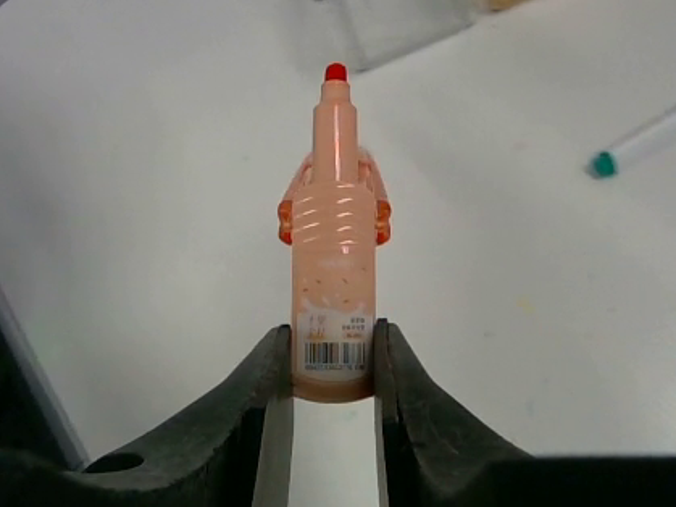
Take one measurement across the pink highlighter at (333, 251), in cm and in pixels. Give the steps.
Real size ≈ 7.8 cm
Edge pixels: (333, 65), (333, 401)
Apparent size = 401 - 65 = 336 px
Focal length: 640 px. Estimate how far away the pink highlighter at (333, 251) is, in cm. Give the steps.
Distance from the camera = focal length · real size / apparent size = 640 · 7.8 / 336 = 14.9 cm
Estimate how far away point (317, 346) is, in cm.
13.7
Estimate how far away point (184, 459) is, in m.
0.076
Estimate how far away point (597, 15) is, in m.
0.328
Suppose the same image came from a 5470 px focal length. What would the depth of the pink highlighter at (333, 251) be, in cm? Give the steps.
Distance from the camera = focal length · real size / apparent size = 5470 · 7.8 / 336 = 127.0 cm
